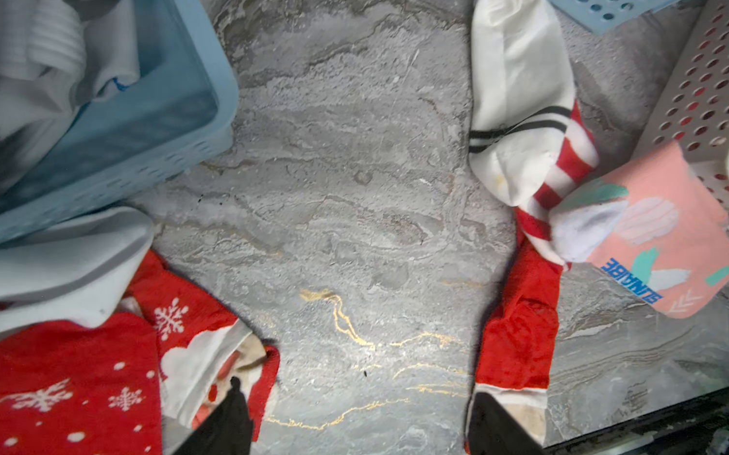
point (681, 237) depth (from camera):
27.3 centimetres
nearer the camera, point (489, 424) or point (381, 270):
Point (489, 424)
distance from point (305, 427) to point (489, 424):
20.5 centimetres
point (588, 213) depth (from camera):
23.7 centimetres
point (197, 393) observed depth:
21.6 centimetres
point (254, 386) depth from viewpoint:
22.1 centimetres
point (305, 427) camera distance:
24.7 centimetres
